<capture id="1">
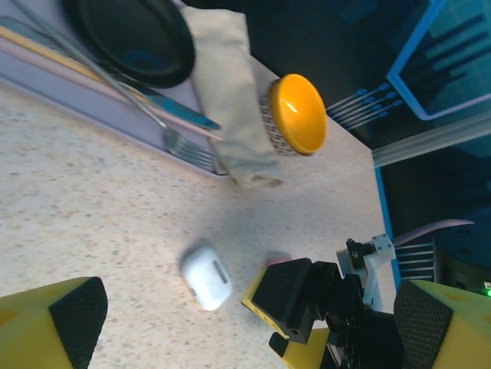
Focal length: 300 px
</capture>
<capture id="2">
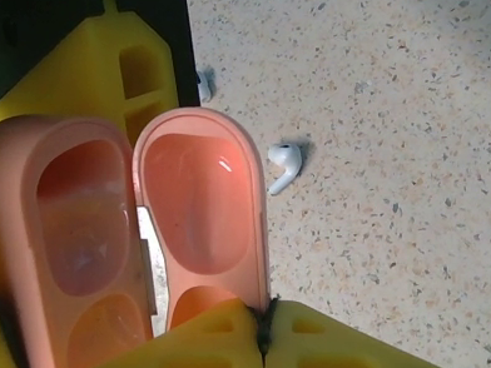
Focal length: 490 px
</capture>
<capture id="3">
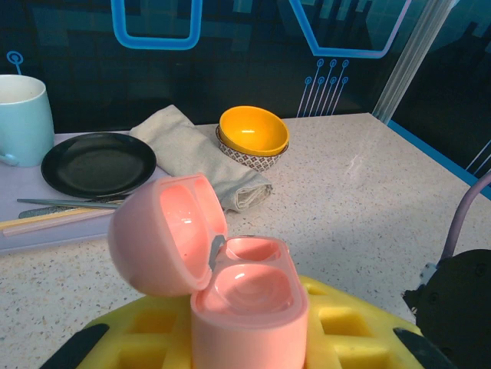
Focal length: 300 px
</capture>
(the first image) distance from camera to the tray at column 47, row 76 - 10.0 in
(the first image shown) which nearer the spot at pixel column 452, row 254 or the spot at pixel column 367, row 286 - The spot at pixel column 452, row 254
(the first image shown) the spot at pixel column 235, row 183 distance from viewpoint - 15.4 in
